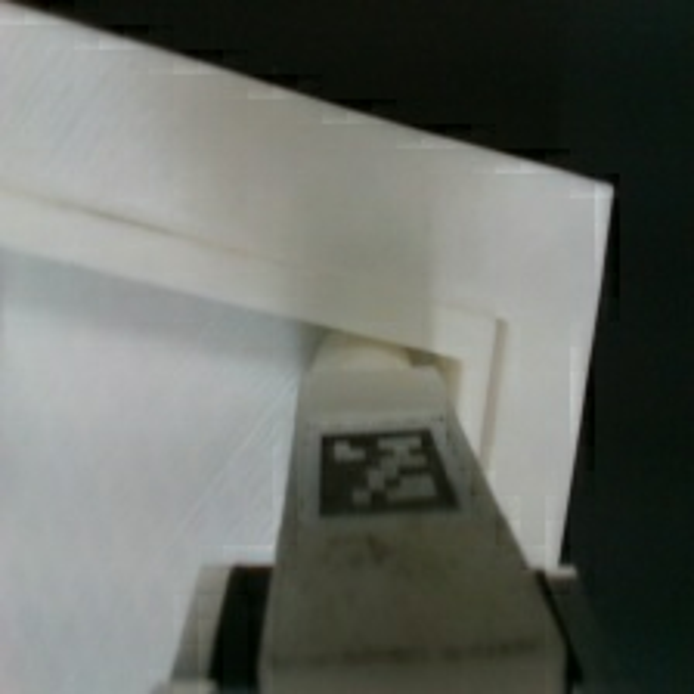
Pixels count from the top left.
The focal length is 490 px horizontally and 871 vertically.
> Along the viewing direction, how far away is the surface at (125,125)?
approx. 0.100 m
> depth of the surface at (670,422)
approx. 0.146 m
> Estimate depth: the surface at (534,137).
approx. 0.132 m
